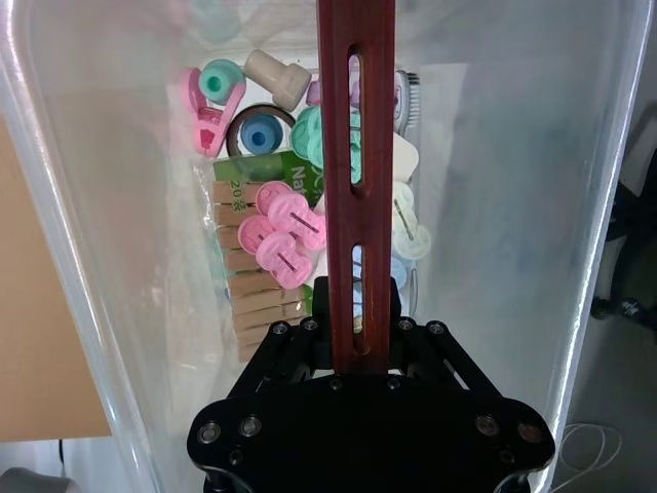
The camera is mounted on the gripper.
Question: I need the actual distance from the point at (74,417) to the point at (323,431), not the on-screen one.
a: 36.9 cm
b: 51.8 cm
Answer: b

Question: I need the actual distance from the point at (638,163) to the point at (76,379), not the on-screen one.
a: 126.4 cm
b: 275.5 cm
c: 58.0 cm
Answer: a

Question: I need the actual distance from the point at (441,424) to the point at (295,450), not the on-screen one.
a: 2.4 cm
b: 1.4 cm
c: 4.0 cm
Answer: c

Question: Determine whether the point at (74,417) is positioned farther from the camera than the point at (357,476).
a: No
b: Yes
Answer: b

